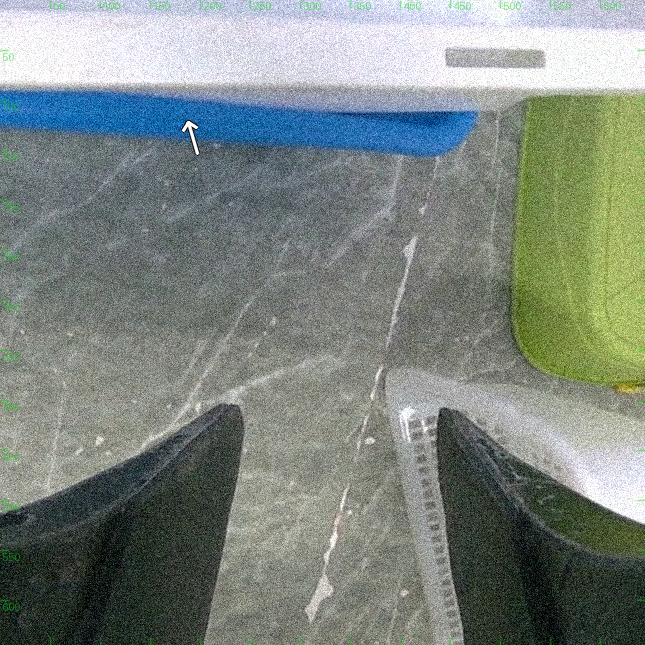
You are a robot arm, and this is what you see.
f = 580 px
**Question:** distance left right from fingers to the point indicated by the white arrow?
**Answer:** I'd say 8.8 centimetres to the left.

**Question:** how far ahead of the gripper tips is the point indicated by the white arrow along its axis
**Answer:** 18.0 centimetres more.

